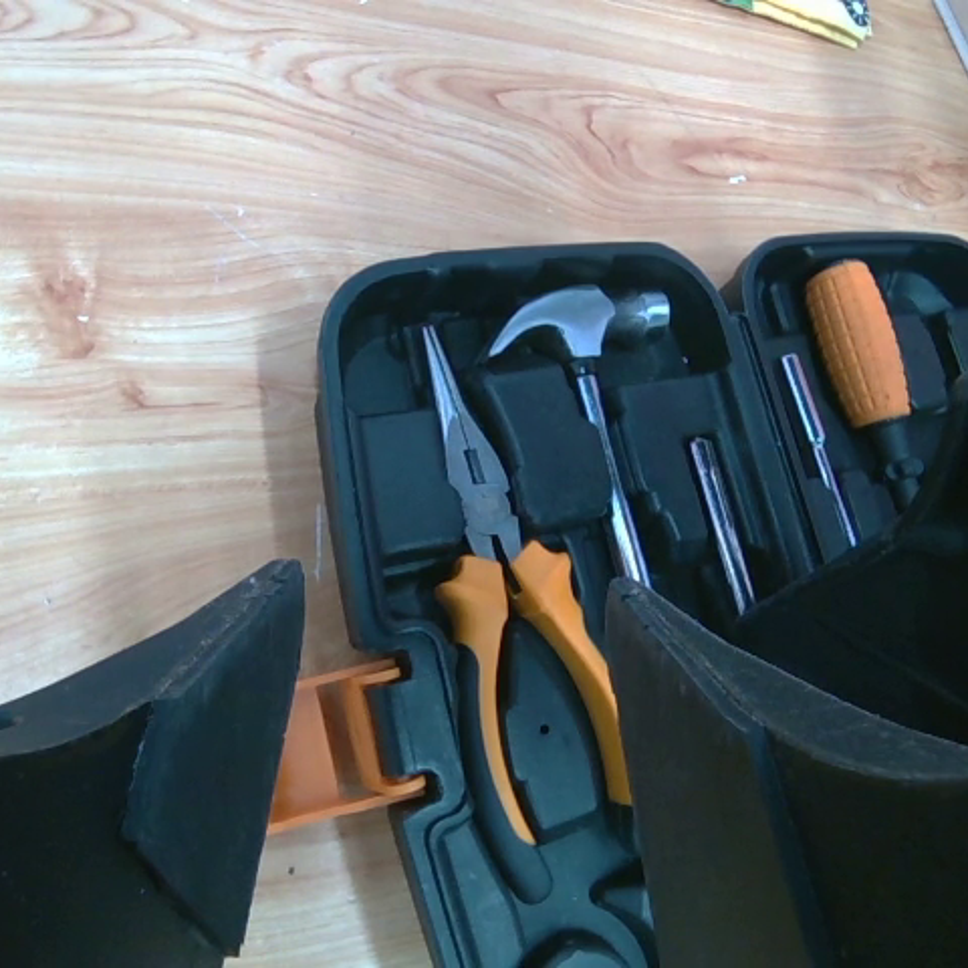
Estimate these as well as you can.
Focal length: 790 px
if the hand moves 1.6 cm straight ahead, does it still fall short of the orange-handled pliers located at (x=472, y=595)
Yes.

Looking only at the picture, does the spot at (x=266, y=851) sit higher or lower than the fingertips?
Lower.

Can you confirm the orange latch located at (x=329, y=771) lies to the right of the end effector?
No.

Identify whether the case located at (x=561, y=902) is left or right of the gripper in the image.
Right.

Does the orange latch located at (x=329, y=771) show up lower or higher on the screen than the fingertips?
Lower.

